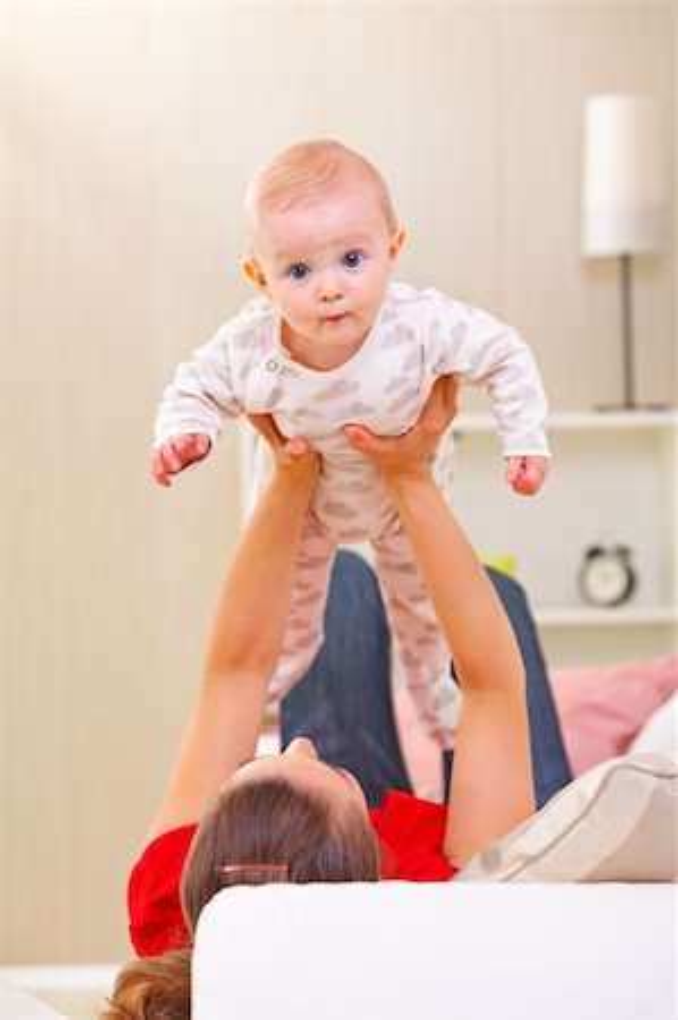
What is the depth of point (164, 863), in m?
1.784
